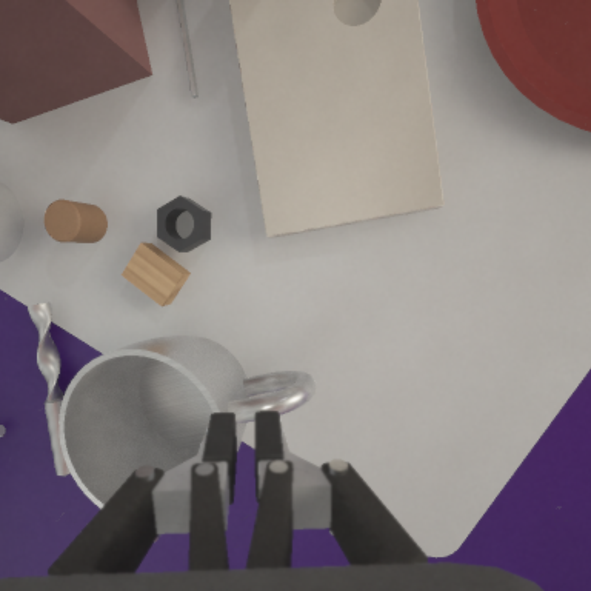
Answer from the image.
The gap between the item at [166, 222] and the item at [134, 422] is 44 mm.
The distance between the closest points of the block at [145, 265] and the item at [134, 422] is 17 mm.
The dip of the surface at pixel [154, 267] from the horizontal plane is 1 deg.
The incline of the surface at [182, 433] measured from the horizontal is 0 deg.
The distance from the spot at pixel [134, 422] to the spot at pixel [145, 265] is 89 mm.
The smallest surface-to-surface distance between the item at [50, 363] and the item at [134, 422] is 49 mm.
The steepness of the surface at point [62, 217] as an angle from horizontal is 0 deg.
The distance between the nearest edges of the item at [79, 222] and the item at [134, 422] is 67 mm.
